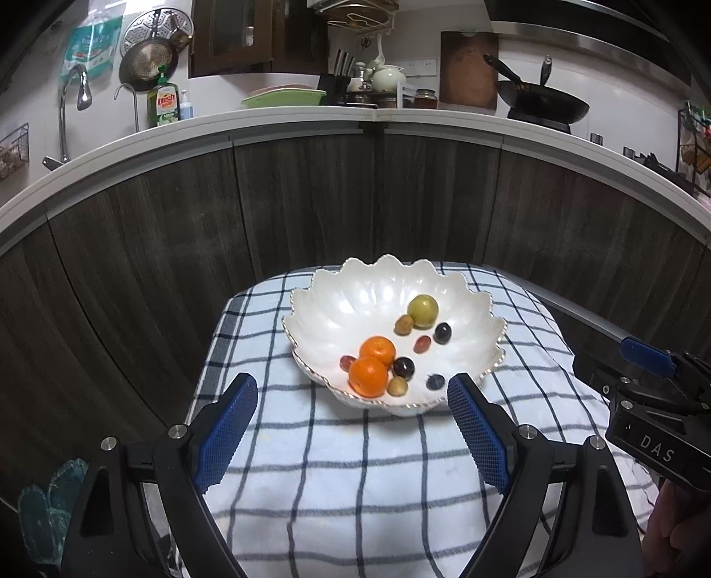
- the yellow-green round fruit at (423, 307) depth: 37.6 cm
- the yellow-green round fruit at (423, 307)_width: 4.1 cm
- closer to viewer the checked cloth vs the white scalloped bowl: The checked cloth
